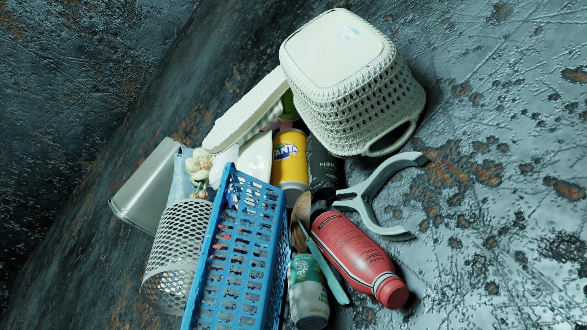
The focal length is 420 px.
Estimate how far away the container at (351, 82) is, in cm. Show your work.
Edge pixels: (309, 21), (393, 151)
Actual span across the line of sight ≈ 24.9 cm
Apparent span = sqrt((393 - 309)^2 + (151 - 21)^2) = 155 px
Depth = focal length * actual span / apparent span = 420 * 24.9 / 155 = 67.5 cm
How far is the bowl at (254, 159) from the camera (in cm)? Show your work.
Edge pixels: (268, 129), (268, 183)
Actual span across the line of sight ≈ 10.2 cm
Apparent span = 183 - 129 = 54 px
Depth = focal length * actual span / apparent span = 420 * 10.2 / 54 = 79.3 cm
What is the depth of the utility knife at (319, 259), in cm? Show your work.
Edge pixels: (294, 214), (347, 304)
Actual span across the line of sight ≈ 14.8 cm
Apparent span = sqrt((347 - 294)^2 + (304 - 214)^2) = 104 px
Depth = focal length * actual span / apparent span = 420 * 14.8 / 104 = 59.8 cm
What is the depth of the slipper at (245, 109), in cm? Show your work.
Edge pixels: (208, 152), (287, 81)
Actual span across the line of sight ≈ 20.4 cm
Apparent span = sqrt((287 - 208)^2 + (152 - 81)^2) = 106 px
Depth = focal length * actual span / apparent span = 420 * 20.4 / 106 = 80.8 cm
